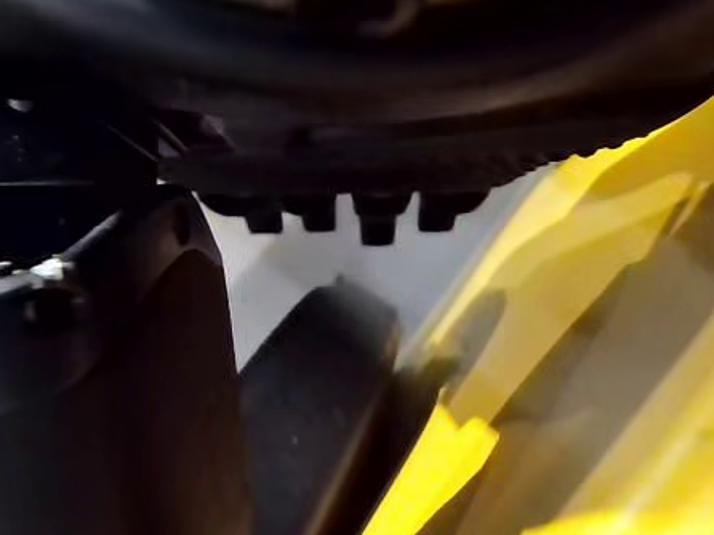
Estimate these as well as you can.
Point <160, 414> has a depth from the camera of 60 mm.
Looking at point <589, 372> and point <613, 521>, the camera sits closer to point <613, 521>.
Comparing point <82, 185> with point <666, 527>, the object at greater depth is point <666, 527>.
Looking through the camera, point <617, 508> is about 117 mm away.
The camera depth at point <391, 74> is 57 mm.
A straight line from point <613, 521> to point <666, 527> would be 10 mm long.
